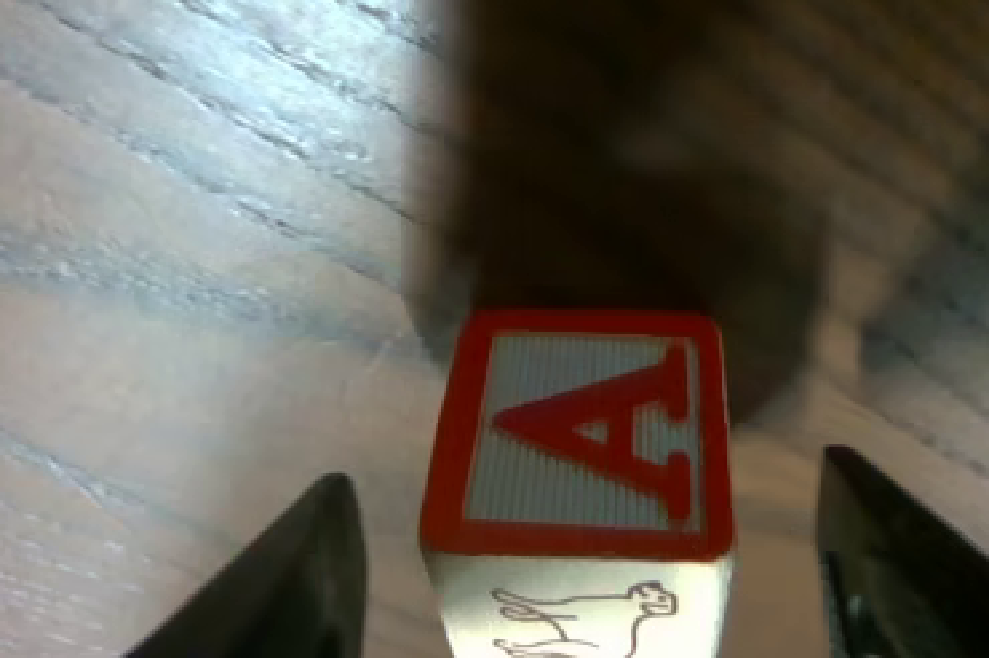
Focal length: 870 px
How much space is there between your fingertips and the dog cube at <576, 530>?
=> 1.7 cm
